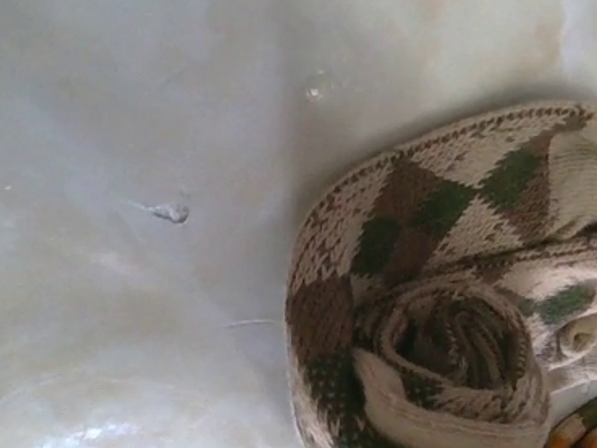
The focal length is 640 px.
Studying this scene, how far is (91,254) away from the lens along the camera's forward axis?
0.332 ft

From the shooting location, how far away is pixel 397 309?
0.386 feet

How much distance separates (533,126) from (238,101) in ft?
0.186

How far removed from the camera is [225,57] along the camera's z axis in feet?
0.303

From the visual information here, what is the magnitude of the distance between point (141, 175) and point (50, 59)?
0.021 meters

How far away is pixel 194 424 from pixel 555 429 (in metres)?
0.151

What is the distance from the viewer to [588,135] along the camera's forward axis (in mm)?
123

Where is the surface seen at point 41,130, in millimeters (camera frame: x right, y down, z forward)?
(-34, -12, 87)

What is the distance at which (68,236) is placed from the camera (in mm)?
98

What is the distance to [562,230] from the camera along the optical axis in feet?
0.435

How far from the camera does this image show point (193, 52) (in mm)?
90

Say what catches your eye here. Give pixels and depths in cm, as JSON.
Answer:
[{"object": "desk", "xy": [65, 138], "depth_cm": 8.9}]

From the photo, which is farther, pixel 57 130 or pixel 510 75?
pixel 510 75

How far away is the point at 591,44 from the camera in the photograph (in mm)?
122

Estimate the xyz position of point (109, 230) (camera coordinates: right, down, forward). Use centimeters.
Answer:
(-2.9, 0.1, 10.0)

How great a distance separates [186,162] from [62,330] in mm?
36
